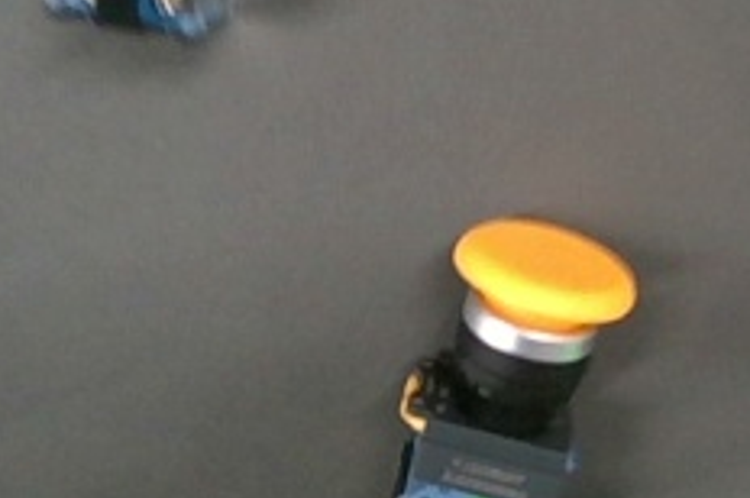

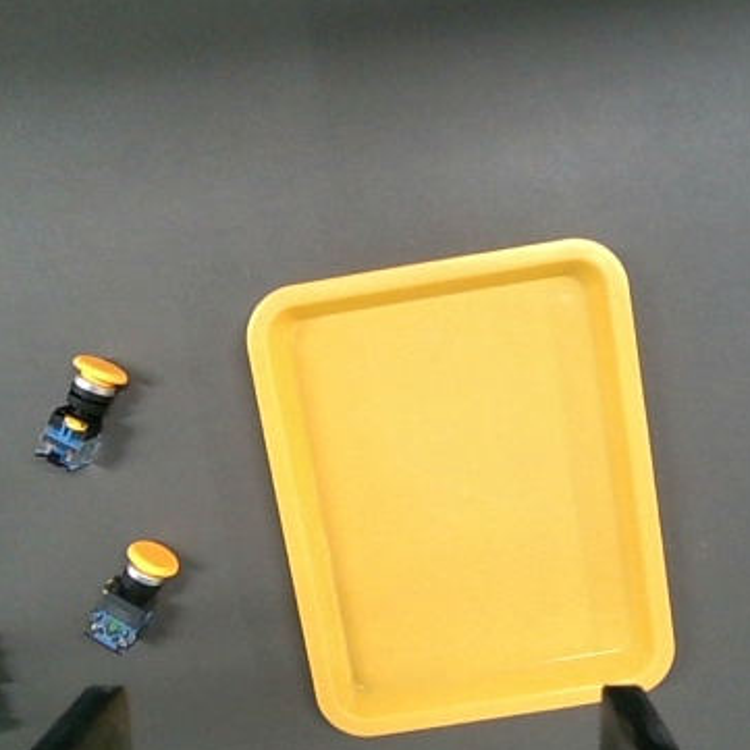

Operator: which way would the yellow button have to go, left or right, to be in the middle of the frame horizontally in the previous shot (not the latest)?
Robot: Left.
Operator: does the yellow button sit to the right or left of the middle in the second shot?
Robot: Left.
